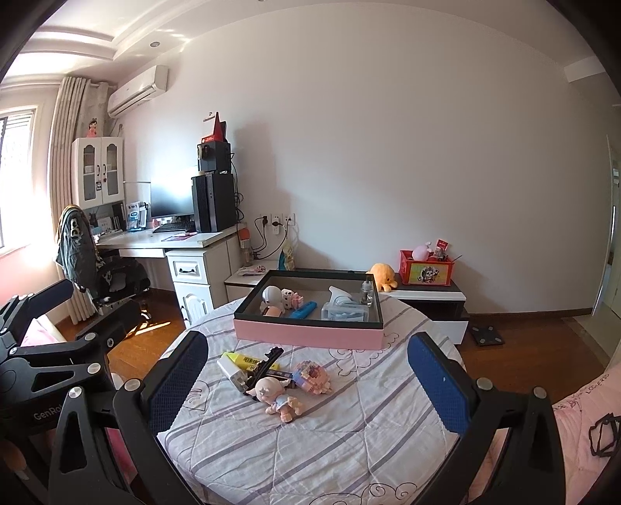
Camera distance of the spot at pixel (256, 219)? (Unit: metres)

Looks like 1.686 m.

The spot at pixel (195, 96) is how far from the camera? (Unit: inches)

I'd estimate 57.8 in.

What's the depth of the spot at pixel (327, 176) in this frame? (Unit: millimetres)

Roughly 1503 mm.

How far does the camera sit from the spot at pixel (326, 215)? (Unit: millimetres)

Roughly 1583 mm.

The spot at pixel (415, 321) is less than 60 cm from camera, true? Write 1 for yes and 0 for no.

1

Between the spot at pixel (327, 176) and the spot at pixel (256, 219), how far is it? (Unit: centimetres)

I'd say 58.5 cm.

